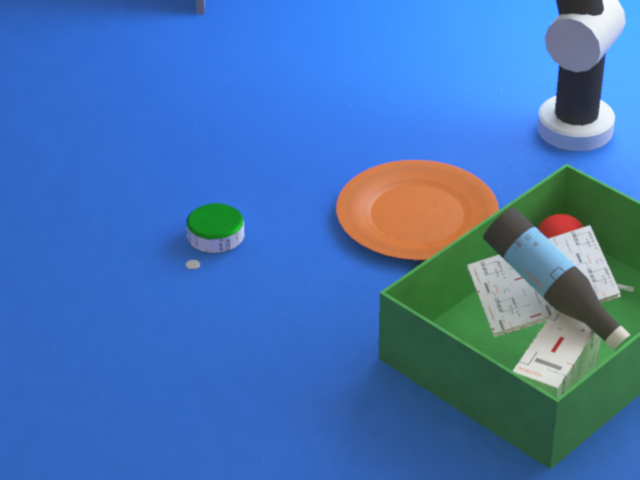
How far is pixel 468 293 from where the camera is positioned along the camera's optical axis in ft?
8.193

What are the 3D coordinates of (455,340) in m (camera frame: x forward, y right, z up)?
(2.256, 0.175, -0.129)

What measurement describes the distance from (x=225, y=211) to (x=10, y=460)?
542 millimetres

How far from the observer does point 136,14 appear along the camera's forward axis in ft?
10.190

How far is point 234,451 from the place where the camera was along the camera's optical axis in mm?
2267

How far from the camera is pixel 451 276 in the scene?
2440mm

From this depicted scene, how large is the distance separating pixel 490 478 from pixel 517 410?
93 millimetres

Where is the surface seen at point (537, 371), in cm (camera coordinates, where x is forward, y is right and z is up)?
(225.3, 28.0, -16.9)

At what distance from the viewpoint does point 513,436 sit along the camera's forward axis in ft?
7.421

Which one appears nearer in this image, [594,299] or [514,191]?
[594,299]

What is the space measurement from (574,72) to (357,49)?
17.76 inches

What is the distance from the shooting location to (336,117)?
2853 millimetres

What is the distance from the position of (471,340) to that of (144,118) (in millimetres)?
737

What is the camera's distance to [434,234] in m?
2.608

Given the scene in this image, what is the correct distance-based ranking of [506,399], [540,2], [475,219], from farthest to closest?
[540,2]
[475,219]
[506,399]

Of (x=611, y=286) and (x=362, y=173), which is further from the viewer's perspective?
(x=362, y=173)

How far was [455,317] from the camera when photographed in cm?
246.4
